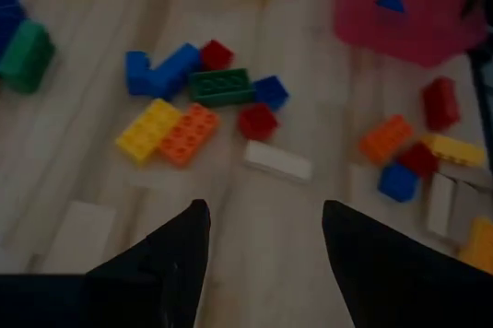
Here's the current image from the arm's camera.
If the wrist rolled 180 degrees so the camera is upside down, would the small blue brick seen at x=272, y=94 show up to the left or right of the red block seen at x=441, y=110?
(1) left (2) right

(2)

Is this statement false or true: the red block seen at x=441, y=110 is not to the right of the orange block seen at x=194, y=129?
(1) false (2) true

(1)

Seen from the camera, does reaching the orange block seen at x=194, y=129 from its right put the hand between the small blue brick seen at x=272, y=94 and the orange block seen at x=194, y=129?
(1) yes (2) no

(1)

